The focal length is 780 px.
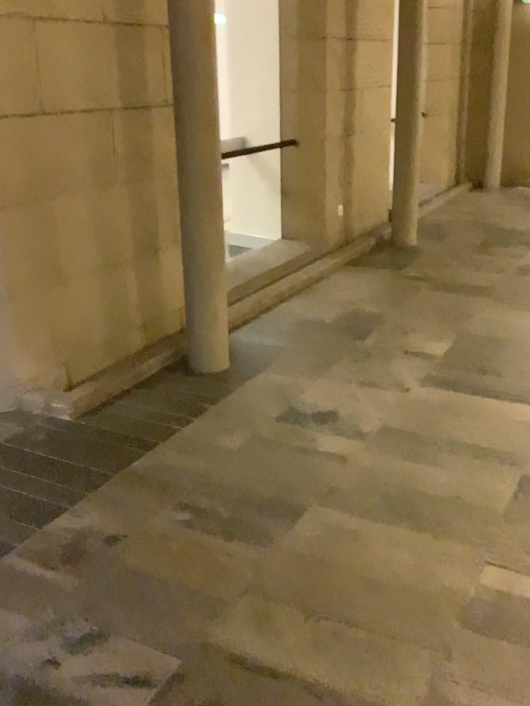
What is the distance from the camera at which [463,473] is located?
301cm

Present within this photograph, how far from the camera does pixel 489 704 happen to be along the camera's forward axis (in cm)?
194

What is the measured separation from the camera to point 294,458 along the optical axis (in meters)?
3.12

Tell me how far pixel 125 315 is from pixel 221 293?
0.64 m

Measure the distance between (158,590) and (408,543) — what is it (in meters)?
0.81

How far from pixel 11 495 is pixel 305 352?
1868 millimetres

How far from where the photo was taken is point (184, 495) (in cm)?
287

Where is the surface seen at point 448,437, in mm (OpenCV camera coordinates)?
(765, 348, 3298)

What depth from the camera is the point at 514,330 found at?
14.9ft

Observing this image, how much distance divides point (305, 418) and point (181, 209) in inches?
50.3

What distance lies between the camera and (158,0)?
404 centimetres

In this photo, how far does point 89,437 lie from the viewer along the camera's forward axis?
3.34 m

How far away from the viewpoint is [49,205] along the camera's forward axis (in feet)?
11.7

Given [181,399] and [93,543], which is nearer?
[93,543]

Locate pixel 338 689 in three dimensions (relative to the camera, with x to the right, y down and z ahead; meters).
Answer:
(0.18, 0.83, 1.99)

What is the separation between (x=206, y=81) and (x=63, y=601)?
2.38 metres

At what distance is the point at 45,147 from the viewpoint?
349cm

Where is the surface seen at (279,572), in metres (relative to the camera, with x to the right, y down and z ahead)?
(0.05, 0.67, 2.44)

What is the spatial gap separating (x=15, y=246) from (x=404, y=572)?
218 centimetres
